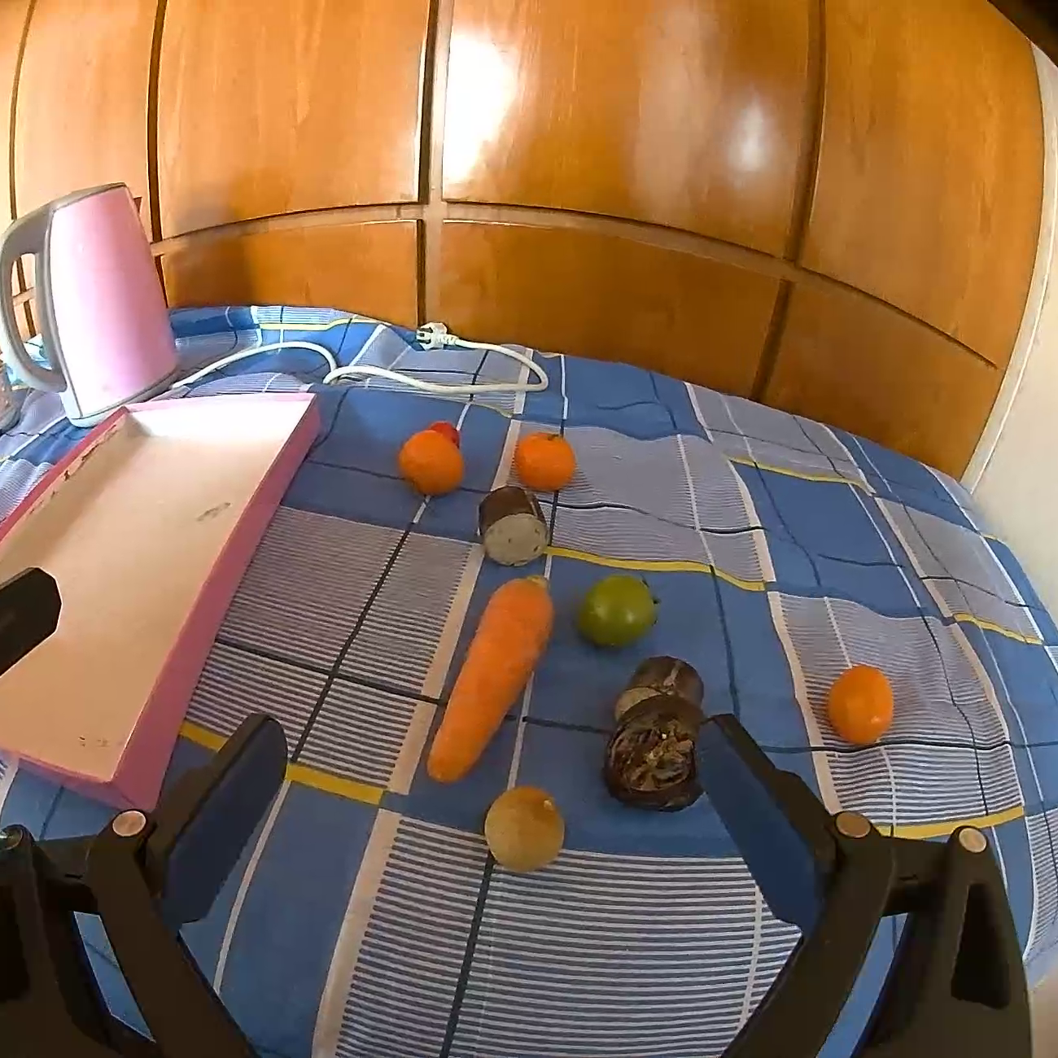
### Tell me the width of the carrot in the real world. Use centimeters.
2.4

### In terms of depth, which comes first from the camera: the small yellow fruit seen at (522, 828) or the blue checked cloth?
small yellow fruit

### need width of the green fruit seen at (616, 611)
Use centimeters.
3.5

### What's the distance to the carrot from the camera position, in centimeters?
18.8

